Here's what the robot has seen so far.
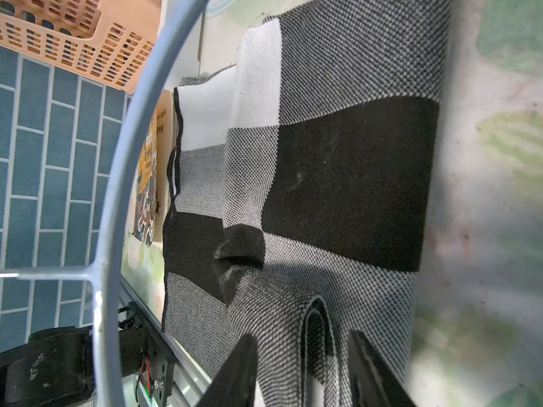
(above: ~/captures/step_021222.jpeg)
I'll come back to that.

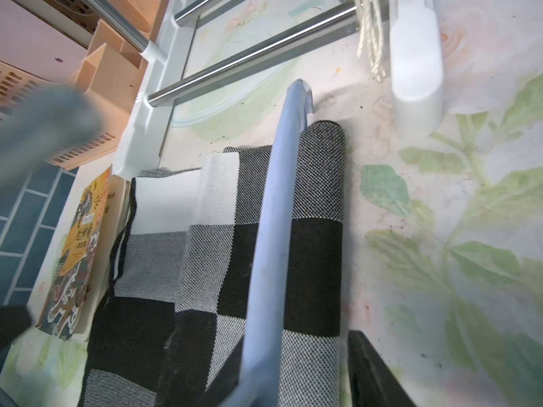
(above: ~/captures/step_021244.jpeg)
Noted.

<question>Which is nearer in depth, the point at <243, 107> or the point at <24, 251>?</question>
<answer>Checking the point at <243, 107> against the point at <24, 251>, the one with less depth is the point at <243, 107>.</answer>
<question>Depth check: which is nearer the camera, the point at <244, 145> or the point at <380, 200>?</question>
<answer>Comparing how far the point at <244, 145> and the point at <380, 200> are from the camera, the nearer is the point at <380, 200>.</answer>
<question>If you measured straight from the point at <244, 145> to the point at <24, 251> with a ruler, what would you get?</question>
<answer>The straight-line distance between the point at <244, 145> and the point at <24, 251> is 56.3 cm.</answer>
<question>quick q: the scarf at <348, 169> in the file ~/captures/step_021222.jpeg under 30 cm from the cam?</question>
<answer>Yes.</answer>
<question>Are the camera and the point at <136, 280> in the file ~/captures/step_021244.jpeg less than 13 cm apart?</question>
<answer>No.</answer>
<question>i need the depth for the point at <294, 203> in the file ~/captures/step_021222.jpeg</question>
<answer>The point at <294, 203> in the file ~/captures/step_021222.jpeg lies at roughly 15.5 cm from the camera.</answer>
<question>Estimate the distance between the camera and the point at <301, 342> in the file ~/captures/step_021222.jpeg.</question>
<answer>The point at <301, 342> in the file ~/captures/step_021222.jpeg is at a depth of 10.8 cm.</answer>
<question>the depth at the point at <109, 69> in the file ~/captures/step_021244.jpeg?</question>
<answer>The camera's distance to the point at <109, 69> in the file ~/captures/step_021244.jpeg comes out to 36.1 cm.</answer>
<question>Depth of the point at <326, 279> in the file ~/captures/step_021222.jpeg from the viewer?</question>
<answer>From the lens, the point at <326, 279> in the file ~/captures/step_021222.jpeg is about 12.8 cm away.</answer>
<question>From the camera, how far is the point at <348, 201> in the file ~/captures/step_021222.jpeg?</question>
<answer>Looking through the camera, the point at <348, 201> in the file ~/captures/step_021222.jpeg is about 12.0 cm away.</answer>
